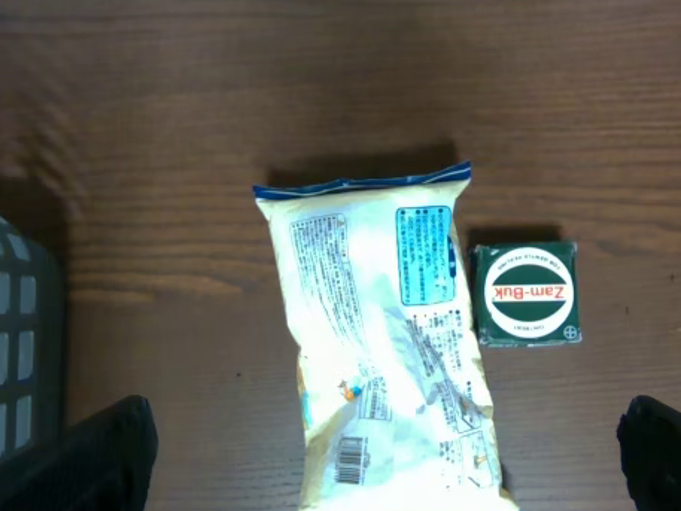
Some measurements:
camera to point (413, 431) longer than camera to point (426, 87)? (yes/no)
No.
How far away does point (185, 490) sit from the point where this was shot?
About 12.6in.
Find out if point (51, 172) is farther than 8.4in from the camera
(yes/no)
Yes.
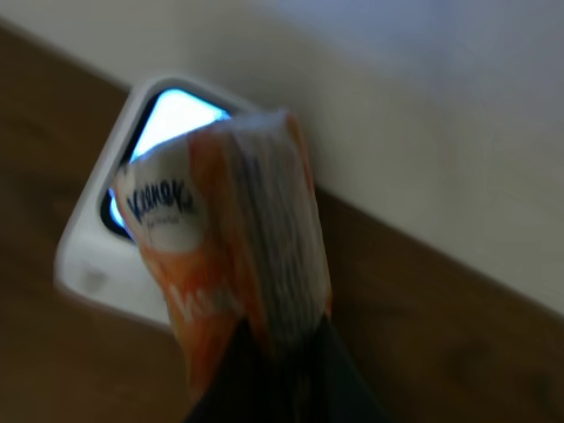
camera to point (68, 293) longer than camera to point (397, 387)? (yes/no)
No.
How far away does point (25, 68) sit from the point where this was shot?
About 10.0in.
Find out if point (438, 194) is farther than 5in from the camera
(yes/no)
Yes.
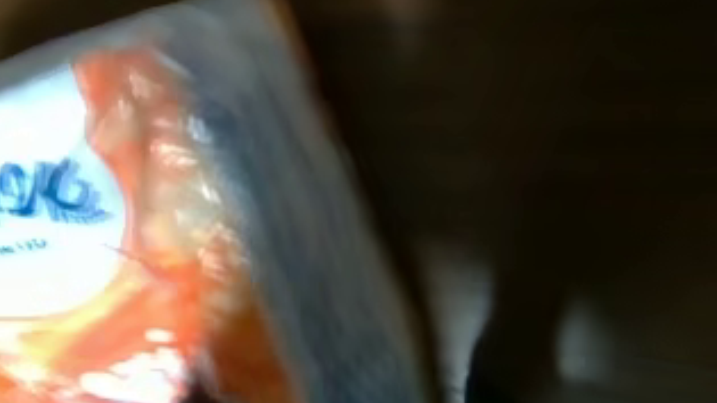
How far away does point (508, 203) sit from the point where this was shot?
About 3.3in.
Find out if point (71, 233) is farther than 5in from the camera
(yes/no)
No.
